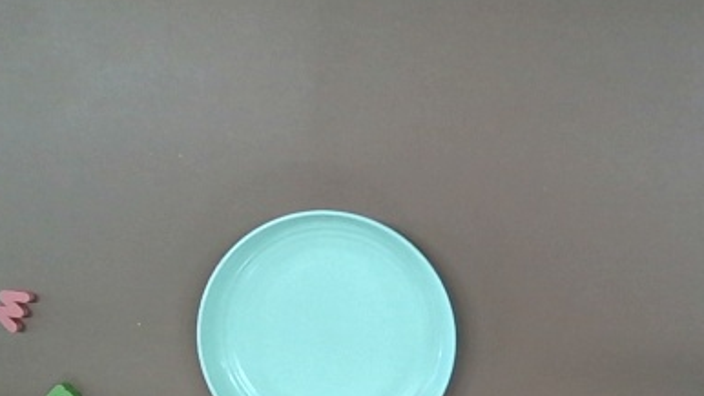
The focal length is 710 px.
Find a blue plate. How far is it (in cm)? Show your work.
Location: (325, 318)
Endpoints: (197, 336), (455, 336)
Span in the image = 455 − 197 = 258 px
True span ≈ 19.8 cm
Distance = focal length × true span / span in the image = 710 × 19.8 / 258 = 54.5 cm
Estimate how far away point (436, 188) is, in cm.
54.2
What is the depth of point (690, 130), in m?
0.53
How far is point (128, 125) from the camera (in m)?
0.55
